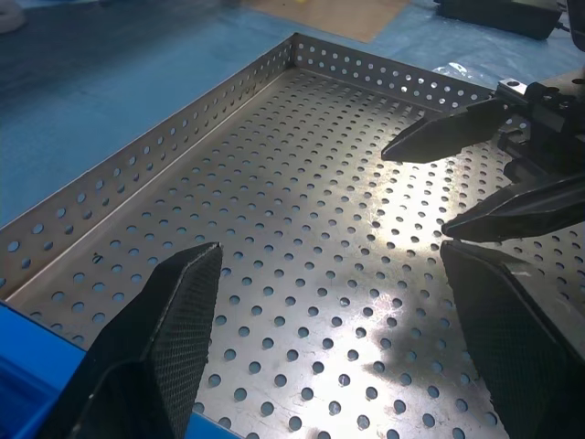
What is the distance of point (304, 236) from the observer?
0.251m

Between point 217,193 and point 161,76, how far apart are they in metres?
0.201

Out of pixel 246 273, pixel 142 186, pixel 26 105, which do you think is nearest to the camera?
pixel 246 273

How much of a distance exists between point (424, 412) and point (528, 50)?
665 mm

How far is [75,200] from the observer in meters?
0.220

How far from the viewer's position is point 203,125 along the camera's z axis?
1.044 feet

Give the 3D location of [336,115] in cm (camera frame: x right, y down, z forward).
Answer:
(4.7, -11.0, 37.7)

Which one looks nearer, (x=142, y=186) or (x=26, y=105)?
(x=142, y=186)

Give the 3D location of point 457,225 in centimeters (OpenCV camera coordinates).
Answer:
(7.6, 0.2, 16.4)

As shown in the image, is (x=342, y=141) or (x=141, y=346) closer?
(x=141, y=346)

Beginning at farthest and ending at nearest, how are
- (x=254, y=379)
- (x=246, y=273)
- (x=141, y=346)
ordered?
(x=246, y=273) > (x=254, y=379) > (x=141, y=346)

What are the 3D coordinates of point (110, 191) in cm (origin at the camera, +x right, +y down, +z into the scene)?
(-12.2, -1.9, 24.2)

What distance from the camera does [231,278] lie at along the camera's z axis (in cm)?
22.1

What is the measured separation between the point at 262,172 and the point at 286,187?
26mm

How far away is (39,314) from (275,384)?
0.430 feet

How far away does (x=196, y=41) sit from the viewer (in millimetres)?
476

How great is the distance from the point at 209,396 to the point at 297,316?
0.205 ft

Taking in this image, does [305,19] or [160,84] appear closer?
[160,84]

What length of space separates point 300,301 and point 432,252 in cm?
10.5

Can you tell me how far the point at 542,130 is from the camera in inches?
7.36

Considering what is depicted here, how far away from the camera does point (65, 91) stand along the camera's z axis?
1.151 ft

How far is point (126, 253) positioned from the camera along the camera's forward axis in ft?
0.739

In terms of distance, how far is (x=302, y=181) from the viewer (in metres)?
0.294
